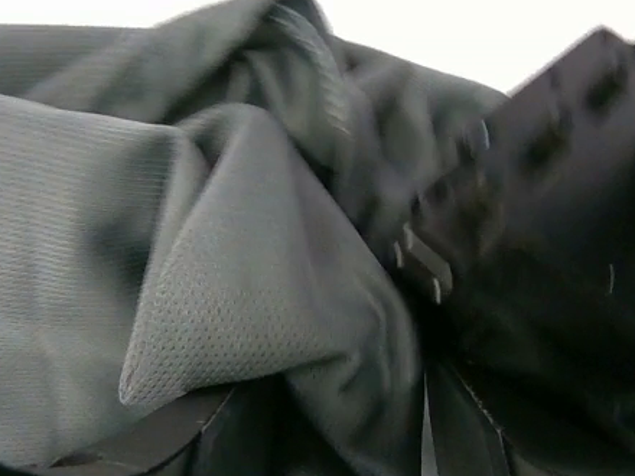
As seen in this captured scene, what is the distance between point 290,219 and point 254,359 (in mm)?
30

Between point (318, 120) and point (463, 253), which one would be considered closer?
point (463, 253)

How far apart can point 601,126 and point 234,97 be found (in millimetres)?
90

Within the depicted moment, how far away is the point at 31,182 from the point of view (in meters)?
0.120

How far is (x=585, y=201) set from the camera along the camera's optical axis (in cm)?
8.4

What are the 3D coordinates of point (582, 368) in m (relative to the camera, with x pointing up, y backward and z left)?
(-0.023, -0.094, -0.046)

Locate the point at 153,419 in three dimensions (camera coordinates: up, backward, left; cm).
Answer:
(-3.0, -9.2, 2.7)

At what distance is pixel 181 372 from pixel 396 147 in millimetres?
79

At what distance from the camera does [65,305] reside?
0.125 metres

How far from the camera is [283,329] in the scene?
105mm

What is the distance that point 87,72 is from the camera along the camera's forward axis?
145 millimetres

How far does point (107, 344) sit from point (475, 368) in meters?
0.080

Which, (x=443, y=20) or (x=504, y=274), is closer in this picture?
(x=504, y=274)

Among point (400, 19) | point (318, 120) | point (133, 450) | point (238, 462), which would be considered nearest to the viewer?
point (133, 450)

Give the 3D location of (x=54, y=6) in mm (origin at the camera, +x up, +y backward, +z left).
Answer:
(58, -149, 66)

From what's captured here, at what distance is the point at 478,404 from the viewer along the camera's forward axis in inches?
3.62

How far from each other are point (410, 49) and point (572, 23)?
57 mm

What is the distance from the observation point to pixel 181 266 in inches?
4.04

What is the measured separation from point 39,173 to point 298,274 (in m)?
0.057

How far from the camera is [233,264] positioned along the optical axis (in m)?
0.106

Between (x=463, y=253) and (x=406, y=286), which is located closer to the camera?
(x=463, y=253)

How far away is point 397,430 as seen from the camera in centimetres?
12.3

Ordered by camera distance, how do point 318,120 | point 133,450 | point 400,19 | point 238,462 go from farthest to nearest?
point 400,19
point 318,120
point 238,462
point 133,450
